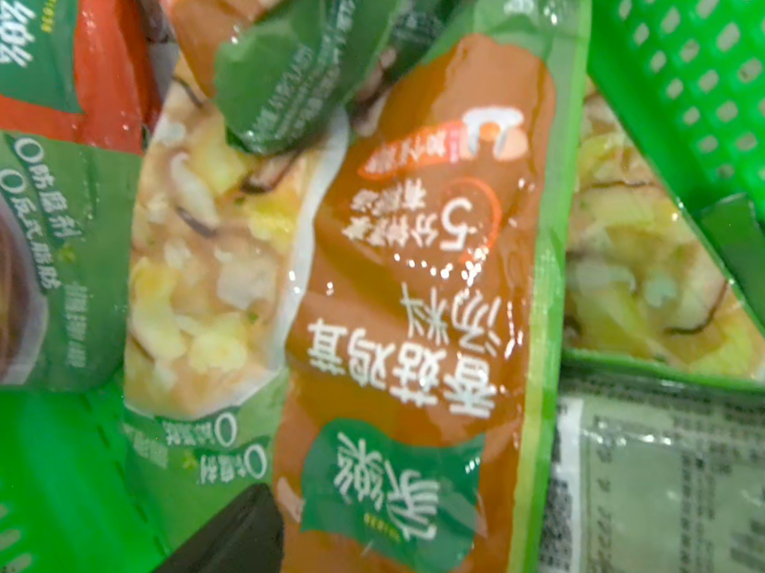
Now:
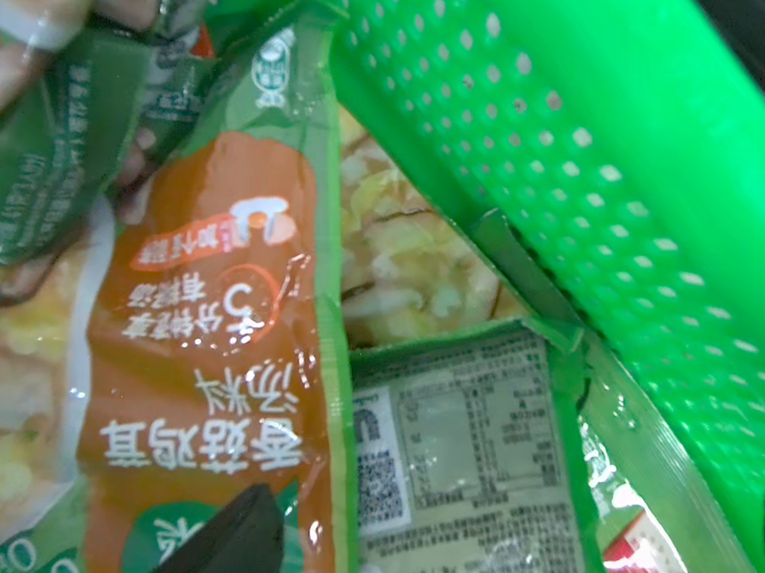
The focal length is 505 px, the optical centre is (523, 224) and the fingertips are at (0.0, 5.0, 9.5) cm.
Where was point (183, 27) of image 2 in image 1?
out of view
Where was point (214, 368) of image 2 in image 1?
[420, 286]
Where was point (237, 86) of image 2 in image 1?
out of view
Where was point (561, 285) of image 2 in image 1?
out of view
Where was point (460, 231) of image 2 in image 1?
[687, 214]
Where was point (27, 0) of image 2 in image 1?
out of view
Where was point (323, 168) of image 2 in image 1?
[566, 82]
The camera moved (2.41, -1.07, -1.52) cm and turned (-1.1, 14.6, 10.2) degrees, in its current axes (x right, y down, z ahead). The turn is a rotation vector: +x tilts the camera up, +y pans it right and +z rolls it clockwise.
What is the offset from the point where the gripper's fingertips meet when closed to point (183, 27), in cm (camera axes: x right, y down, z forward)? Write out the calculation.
Match in image 1: out of view, so can't triangulate
Depth ≈ 10.7 cm
Right of the camera ≈ -7.2 cm
Down from the camera ≈ -3.9 cm
From the fingertips = (right, down, depth) − fingertips = (-7.2, -3.9, 10.7) − (0.0, 5.0, 9.5) = (-7.2, -8.9, 1.2) cm
Between the fingers? no
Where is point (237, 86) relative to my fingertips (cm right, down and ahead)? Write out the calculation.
Match in image 1: out of view, so can't triangulate
Depth ≈ 10.4 cm
Right of the camera = (x − centre x) × depth ÷ focal length = (237 − 523) × 10.4 ÷ 505 = -5.9 cm
Down from the camera = (y − centre y) × depth ÷ focal length = (86 − 224) × 10.4 ÷ 505 = -2.8 cm
From the fingertips = (right, down, depth) − fingertips = (-5.9, -2.8, 10.4) − (0.0, 5.0, 9.5) = (-5.9, -7.8, 0.9) cm
Between the fingers? no
